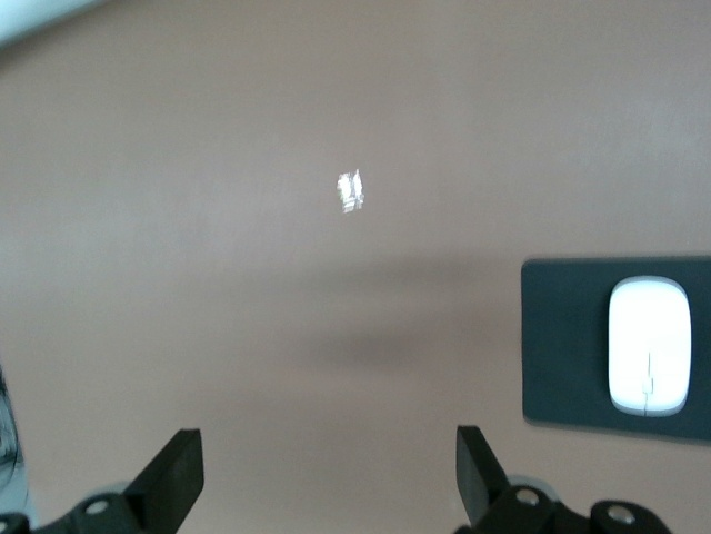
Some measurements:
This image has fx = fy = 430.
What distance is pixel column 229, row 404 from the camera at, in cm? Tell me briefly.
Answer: Roughly 55.5 cm.
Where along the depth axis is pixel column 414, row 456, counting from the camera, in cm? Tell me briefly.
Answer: Estimated at 46.8 cm.
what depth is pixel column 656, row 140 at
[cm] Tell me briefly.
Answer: Around 34.4 cm.
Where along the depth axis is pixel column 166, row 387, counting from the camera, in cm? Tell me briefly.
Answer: Estimated at 59.5 cm.
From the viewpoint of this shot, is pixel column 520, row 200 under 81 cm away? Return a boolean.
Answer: true
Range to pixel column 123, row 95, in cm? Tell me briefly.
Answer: Approximately 54.0 cm.
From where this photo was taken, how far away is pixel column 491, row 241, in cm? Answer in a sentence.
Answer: I'd estimate 40.4 cm.
